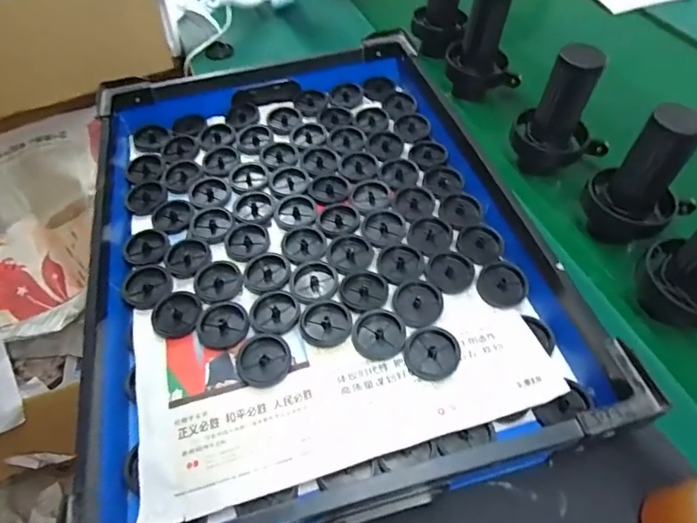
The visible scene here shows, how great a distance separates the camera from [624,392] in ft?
1.263

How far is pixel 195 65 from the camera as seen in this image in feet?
2.878

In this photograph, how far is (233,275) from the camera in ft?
1.768

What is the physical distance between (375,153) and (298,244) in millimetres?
186

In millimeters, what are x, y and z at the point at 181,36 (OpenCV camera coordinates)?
(-306, -414, 874)

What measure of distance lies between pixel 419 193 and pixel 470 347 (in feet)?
0.697

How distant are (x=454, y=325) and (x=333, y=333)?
0.411ft

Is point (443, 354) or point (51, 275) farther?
point (51, 275)

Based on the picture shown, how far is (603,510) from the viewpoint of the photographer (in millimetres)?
394

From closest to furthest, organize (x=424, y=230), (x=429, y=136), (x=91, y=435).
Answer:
1. (x=91, y=435)
2. (x=424, y=230)
3. (x=429, y=136)

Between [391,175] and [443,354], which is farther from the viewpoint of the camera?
[391,175]

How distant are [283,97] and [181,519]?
1.906 ft

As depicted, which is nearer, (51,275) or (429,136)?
(429,136)

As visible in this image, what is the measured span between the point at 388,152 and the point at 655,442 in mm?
444

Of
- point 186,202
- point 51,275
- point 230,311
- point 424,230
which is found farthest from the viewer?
point 51,275

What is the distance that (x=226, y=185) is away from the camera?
63.2 centimetres

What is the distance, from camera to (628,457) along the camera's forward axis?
40.6 centimetres

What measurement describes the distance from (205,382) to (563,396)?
0.338m

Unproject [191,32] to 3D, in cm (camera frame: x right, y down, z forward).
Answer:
(-29.2, -42.6, 88.7)

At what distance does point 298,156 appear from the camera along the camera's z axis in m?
0.659

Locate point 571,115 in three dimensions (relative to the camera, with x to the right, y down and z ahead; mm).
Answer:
(276, -180, 590)

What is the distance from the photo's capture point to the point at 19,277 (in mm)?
977

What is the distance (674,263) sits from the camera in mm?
481
